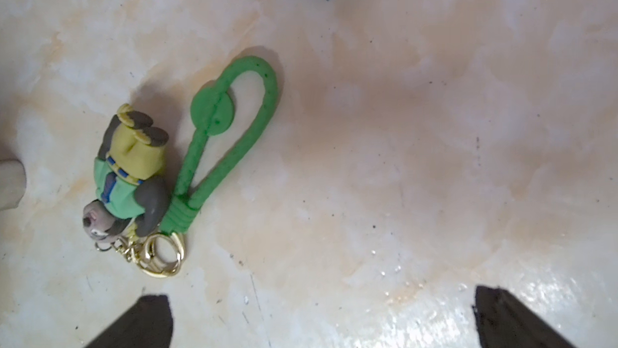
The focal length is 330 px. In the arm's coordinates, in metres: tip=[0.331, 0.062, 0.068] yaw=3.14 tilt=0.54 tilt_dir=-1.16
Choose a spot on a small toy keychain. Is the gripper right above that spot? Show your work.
Small toy keychain: pixel (134, 207)
Spot straight below the gripper: (353, 253)
Offset right in the image ≈ -0.101 m
Offset up in the image ≈ 0.018 m
Image right, in the arm's axes = (cos(yaw), sin(yaw)) = (cos(3.14), sin(3.14)) = (-1.000, 0.002)
Image up, in the arm's axes = (-sin(yaw), cos(yaw)) = (-0.002, -1.000)
Move = offset right * image right + offset up * image up = -0.101 * (-1.000, 0.002) + 0.018 * (-0.002, -1.000) = (0.101, -0.018) m
Target = tip + move = (0.331, 0.062) + (0.101, -0.018) = (0.432, 0.044) m
Distance to move = sqrt(0.101^2 + (-0.018)^2) = 0.103 m
Lined up (within 0.02 m)? 0.103 >= 0.02, so no
